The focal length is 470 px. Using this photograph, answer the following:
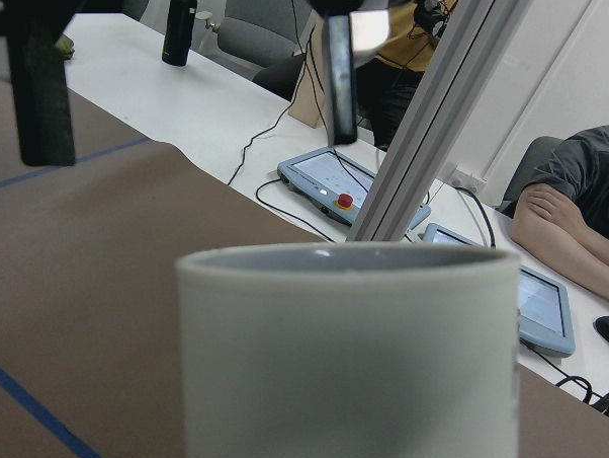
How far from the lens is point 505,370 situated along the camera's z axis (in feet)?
0.481

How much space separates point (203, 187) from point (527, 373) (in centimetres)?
50.3

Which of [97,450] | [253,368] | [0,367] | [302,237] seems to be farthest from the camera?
[302,237]

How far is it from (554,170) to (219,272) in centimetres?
122.6

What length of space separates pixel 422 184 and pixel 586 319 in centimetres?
62.2

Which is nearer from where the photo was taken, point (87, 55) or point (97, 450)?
point (97, 450)

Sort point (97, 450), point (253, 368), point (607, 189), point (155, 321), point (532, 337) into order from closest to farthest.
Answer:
point (253, 368) → point (97, 450) → point (155, 321) → point (532, 337) → point (607, 189)

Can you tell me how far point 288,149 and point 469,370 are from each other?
1035mm

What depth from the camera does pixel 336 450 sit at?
0.109 meters

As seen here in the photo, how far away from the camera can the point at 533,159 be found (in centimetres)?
148.2

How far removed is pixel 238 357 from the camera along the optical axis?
4.41 inches

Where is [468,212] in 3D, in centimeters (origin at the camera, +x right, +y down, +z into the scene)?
(40.8, -4.2, 116.3)

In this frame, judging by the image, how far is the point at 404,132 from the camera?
527mm

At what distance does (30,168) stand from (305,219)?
1.541 ft

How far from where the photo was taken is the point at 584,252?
3.390ft

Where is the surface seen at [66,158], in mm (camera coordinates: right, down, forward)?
(-100, -30, 196)

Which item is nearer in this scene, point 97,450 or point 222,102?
point 97,450

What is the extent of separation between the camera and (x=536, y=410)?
54.3cm

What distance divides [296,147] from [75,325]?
79.7 centimetres

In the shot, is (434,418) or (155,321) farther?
(155,321)

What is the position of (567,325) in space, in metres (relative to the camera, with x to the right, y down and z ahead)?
(0.466, 0.171, 0.832)

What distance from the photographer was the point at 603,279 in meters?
1.008

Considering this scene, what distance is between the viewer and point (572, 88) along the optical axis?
2.102 m
